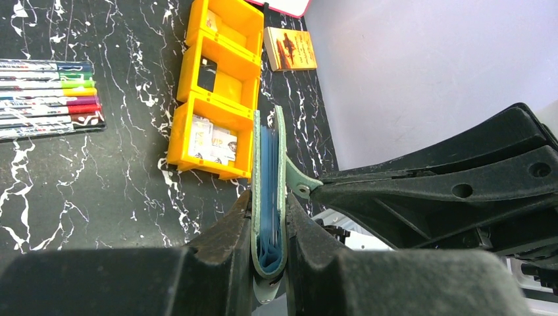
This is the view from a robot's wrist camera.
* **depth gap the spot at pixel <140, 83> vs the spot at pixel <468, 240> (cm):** 32.7
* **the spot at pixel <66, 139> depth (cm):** 40.2
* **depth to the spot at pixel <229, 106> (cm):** 51.8
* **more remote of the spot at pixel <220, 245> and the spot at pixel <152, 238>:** spot at pixel <152, 238>
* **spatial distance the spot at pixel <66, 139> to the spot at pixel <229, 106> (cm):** 25.3
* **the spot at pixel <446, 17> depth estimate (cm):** 63.9
